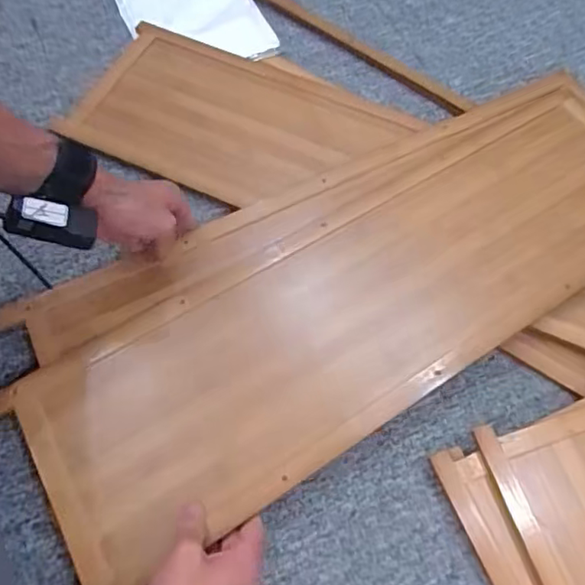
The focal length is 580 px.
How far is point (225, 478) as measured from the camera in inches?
21.85

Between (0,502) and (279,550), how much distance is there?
263 mm

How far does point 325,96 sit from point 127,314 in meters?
0.39

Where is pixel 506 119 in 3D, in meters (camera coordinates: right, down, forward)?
(0.283, -0.229, 0.744)

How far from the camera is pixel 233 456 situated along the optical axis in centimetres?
56.4

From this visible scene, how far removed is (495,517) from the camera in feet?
1.84

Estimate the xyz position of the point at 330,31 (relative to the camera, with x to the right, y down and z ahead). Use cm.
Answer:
(5.7, -38.5, 82.3)

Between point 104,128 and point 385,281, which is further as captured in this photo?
point 104,128

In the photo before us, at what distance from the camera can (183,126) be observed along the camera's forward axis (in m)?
0.73

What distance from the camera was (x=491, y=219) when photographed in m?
0.68

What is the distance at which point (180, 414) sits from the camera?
0.59m

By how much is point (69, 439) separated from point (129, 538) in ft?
0.36

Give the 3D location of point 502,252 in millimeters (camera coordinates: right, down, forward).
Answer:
(242, -47, 665)

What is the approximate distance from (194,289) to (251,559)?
0.888ft

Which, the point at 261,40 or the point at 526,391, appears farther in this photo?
the point at 261,40

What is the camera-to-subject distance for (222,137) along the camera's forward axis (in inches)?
28.79

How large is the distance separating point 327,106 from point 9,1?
0.49 meters

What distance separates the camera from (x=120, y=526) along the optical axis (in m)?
0.54

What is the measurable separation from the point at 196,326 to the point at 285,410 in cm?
13.1

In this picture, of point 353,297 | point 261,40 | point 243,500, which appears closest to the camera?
point 243,500

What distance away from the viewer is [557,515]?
0.56 m

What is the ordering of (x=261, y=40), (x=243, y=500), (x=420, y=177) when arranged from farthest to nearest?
(x=261, y=40) > (x=420, y=177) > (x=243, y=500)

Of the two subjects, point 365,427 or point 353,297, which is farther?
point 353,297
